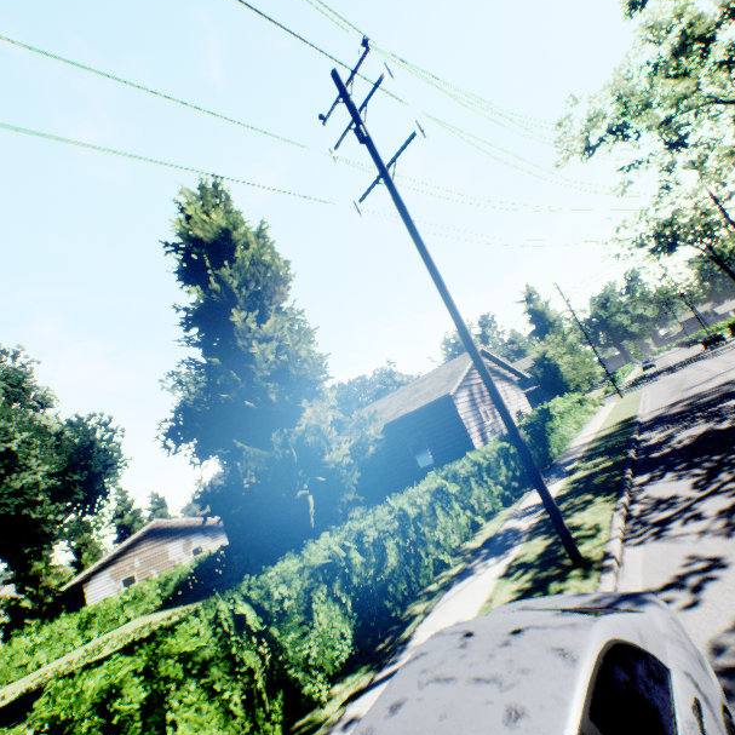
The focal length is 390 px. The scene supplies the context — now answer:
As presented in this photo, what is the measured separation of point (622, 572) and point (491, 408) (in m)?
13.9

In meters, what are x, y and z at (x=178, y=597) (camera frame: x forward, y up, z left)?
(26.57, -15.79, 12.96)

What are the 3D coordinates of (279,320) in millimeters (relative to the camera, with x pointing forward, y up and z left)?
(18629, 2273, 4235)

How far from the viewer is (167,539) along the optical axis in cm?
3116

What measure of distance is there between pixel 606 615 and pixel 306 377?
1610cm

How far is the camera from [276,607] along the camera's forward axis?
5944mm

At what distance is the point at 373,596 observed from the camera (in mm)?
7391

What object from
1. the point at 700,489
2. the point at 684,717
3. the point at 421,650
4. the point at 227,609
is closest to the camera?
the point at 684,717

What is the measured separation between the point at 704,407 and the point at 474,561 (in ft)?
44.4

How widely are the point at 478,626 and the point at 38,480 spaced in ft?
117

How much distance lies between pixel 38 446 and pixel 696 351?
80368mm

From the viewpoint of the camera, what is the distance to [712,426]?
1235 cm

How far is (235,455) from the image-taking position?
58.8 ft

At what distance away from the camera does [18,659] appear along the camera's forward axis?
20.5 metres

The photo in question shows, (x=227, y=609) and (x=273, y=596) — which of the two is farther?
(x=273, y=596)

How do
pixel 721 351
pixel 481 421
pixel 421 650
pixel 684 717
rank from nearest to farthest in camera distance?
pixel 684 717
pixel 421 650
pixel 481 421
pixel 721 351

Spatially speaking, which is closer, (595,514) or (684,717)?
(684,717)

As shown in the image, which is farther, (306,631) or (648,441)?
(648,441)

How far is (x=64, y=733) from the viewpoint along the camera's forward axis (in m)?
3.90

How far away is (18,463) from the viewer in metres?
29.8

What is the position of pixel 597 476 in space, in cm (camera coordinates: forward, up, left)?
(1182, -333, -704)

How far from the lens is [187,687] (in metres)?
4.69

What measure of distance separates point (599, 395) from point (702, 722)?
5786cm
